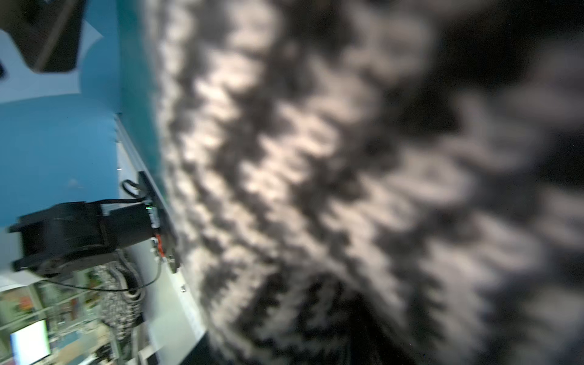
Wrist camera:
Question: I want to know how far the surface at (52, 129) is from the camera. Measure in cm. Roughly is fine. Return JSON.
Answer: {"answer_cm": 45}

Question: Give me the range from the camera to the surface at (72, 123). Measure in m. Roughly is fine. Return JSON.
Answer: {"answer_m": 0.47}

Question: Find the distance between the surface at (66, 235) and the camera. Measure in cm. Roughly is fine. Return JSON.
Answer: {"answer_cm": 26}

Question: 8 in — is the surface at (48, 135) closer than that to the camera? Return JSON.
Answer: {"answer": false}

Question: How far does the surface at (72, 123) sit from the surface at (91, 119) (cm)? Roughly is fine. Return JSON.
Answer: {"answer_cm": 3}

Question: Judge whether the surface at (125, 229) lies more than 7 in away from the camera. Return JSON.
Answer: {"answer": true}

